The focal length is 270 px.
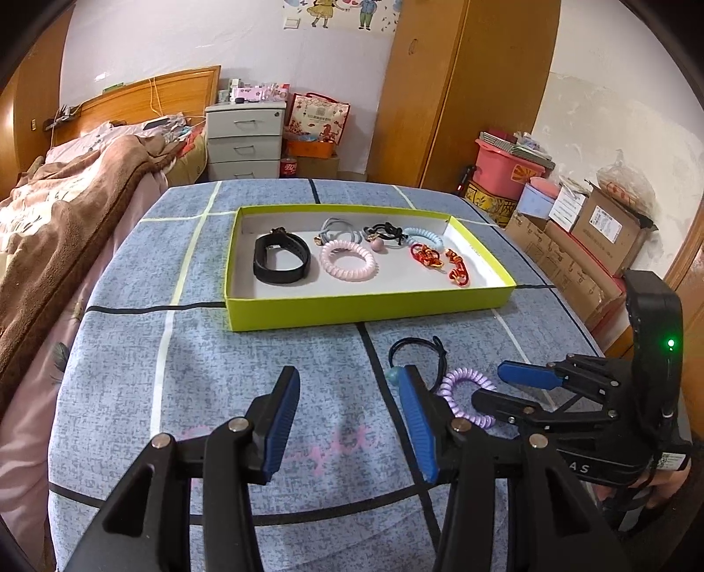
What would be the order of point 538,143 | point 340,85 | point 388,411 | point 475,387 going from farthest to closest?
point 340,85, point 538,143, point 475,387, point 388,411

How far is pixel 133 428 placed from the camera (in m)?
0.118

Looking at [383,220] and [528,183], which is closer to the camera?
[383,220]

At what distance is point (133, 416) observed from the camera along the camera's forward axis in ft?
0.404

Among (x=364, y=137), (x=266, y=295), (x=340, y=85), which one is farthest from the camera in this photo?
(x=364, y=137)

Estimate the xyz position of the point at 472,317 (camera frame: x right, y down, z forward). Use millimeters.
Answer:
(123, 15, 249)

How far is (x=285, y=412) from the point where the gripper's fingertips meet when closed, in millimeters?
45

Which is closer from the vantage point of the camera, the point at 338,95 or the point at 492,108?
the point at 492,108

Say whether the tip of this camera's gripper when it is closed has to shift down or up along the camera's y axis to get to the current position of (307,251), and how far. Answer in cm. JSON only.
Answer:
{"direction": "up", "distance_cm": 8.3}

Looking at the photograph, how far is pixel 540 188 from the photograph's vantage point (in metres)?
0.814

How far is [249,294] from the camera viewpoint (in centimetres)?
22.0

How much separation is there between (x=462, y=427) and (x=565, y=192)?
1.083m

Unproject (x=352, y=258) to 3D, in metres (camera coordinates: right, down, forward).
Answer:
(0.004, -0.047, 0.281)

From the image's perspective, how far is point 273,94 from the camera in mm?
1160

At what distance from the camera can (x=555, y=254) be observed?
1.953 feet

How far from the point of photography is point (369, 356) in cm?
19.9

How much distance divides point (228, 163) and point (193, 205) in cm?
107.7

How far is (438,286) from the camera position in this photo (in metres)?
0.271

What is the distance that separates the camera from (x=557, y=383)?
0.527 feet

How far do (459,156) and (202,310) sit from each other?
3.980 ft

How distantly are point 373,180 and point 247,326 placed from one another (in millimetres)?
1724

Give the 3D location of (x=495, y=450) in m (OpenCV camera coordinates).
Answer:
(0.046, 0.046, 0.066)

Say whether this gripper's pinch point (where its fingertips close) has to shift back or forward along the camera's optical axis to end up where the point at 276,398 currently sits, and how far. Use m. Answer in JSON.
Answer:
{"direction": "back", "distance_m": 0.039}

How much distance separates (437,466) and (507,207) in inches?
49.82

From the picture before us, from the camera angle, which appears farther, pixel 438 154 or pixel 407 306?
pixel 438 154

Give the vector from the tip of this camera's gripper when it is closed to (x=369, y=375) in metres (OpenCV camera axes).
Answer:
(0.015, 0.017, 0.057)

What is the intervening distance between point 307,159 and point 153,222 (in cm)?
140.3
